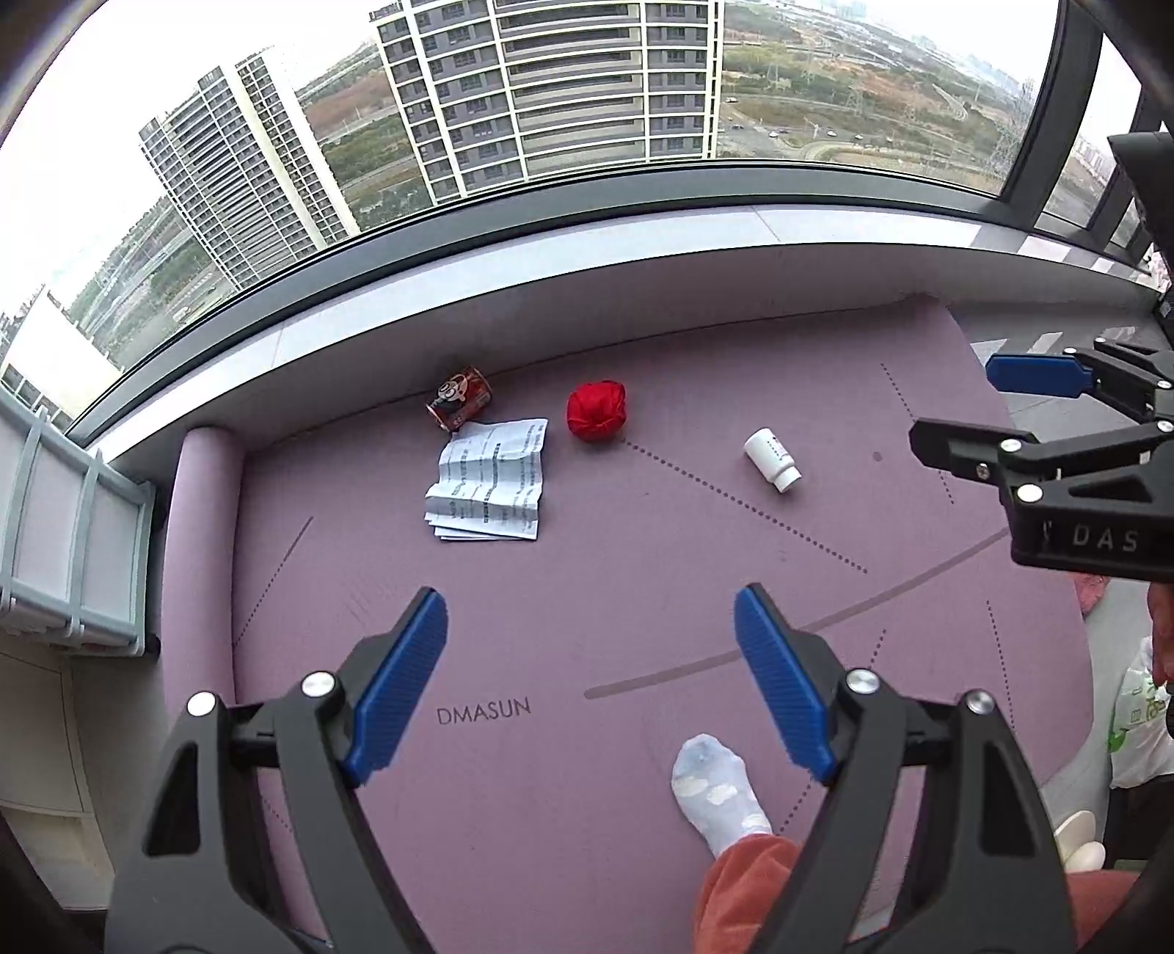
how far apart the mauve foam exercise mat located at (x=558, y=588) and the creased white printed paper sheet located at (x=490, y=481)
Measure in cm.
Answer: 17.8 cm or so.
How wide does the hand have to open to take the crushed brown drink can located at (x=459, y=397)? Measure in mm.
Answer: Somewhere near 95 mm.
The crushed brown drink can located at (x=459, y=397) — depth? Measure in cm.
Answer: 62.1 cm, roughly.
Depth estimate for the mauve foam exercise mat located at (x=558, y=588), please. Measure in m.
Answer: The mauve foam exercise mat located at (x=558, y=588) sits about 0.557 m away.
